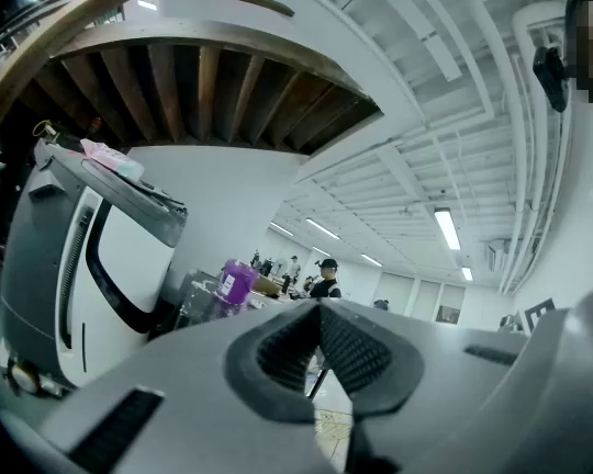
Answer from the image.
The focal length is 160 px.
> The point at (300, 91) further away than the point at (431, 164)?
nope
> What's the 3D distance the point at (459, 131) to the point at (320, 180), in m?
2.16 meters
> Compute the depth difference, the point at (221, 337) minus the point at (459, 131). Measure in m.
-0.75 meters
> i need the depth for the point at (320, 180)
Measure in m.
2.75 meters
